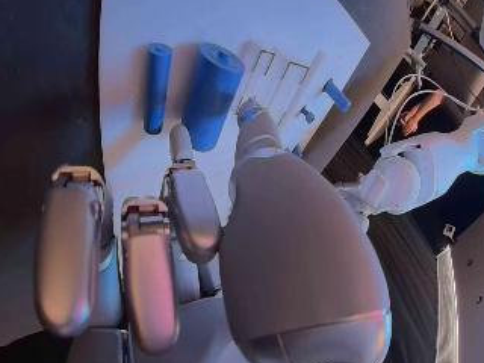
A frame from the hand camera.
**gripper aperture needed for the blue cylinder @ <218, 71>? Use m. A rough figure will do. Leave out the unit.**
0.03

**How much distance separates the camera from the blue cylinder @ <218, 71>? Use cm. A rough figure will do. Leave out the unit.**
12

